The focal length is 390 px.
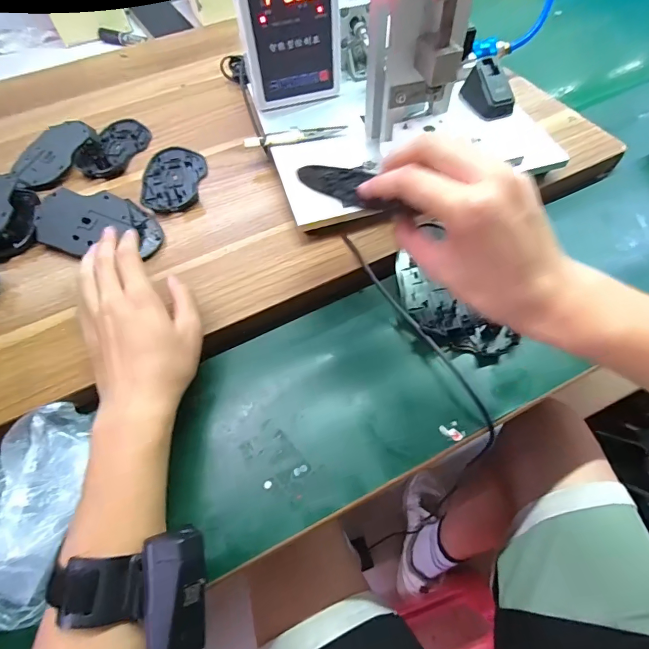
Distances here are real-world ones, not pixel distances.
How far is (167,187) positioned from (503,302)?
40.0 centimetres

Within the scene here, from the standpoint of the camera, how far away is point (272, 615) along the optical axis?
0.414m

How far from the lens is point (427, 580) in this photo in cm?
80.2

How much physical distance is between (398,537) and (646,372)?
33.44 inches

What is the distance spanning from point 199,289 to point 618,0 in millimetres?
1560

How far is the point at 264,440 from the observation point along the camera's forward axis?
0.337 metres

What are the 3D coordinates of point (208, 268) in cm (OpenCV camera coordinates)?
(-11.2, -5.4, 37.8)

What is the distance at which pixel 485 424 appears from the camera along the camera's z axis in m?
0.332

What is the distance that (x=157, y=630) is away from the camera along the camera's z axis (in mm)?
224

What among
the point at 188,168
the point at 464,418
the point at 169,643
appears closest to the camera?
the point at 169,643

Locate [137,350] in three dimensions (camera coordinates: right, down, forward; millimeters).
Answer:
(-145, 20, 304)

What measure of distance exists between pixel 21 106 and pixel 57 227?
36.3cm

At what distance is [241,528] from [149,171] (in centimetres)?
41.9

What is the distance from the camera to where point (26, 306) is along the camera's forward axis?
1.285 feet

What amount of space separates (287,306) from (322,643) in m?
0.312

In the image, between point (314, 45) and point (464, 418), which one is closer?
point (464, 418)

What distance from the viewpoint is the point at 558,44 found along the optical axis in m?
1.366

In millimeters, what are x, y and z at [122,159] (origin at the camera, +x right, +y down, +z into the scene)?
(-257, -209, 499)

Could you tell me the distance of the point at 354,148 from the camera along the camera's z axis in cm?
45.3

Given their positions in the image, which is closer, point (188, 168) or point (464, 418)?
point (464, 418)

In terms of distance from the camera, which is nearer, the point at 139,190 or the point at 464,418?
the point at 464,418

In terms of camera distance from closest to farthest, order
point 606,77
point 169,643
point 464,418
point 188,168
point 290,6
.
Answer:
1. point 169,643
2. point 464,418
3. point 290,6
4. point 188,168
5. point 606,77

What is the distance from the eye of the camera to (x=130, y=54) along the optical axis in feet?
2.196
